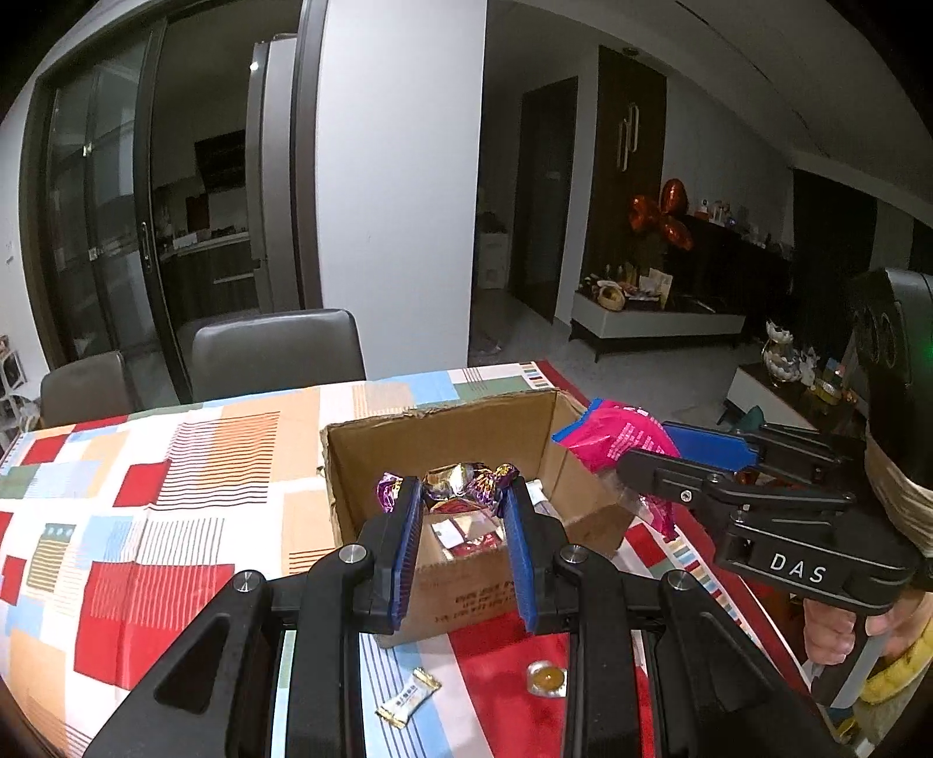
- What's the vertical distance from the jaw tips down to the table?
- 23.2 cm
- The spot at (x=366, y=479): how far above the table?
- 8.6 cm
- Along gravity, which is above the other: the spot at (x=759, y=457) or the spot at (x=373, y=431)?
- the spot at (x=759, y=457)
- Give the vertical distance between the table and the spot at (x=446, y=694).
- 0.0 cm
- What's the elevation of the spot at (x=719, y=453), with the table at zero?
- 23.5 cm
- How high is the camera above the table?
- 33.3 cm
